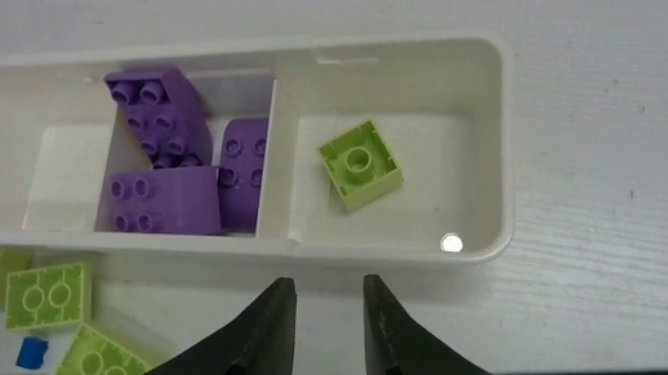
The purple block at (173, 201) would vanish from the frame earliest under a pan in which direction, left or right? Right.
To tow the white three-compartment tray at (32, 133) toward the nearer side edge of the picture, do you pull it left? Yes.
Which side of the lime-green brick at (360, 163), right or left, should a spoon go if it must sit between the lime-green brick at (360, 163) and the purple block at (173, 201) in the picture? Left.
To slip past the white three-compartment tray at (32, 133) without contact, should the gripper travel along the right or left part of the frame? Right.
